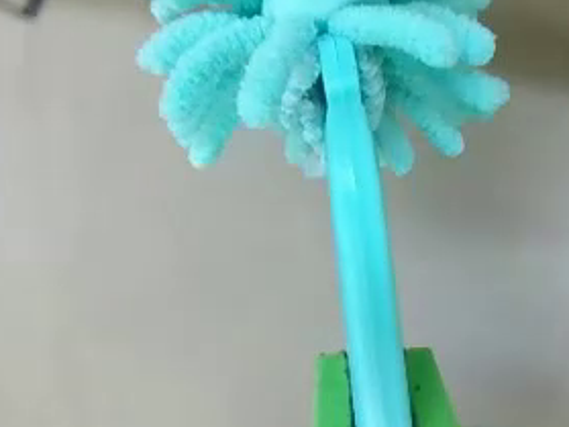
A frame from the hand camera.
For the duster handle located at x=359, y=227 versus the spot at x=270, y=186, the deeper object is the spot at x=270, y=186.
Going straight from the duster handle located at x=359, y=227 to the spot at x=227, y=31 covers 5.5 cm.
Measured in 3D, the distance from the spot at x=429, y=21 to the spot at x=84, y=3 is 35.5 cm.
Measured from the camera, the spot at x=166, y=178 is 40.6 cm away.
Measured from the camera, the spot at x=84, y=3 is 44.7 cm away.
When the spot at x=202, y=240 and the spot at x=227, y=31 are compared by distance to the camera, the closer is the spot at x=227, y=31.
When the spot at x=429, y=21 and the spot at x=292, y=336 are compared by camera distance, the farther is the spot at x=292, y=336.
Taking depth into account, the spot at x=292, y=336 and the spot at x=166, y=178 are 11.4 cm apart.
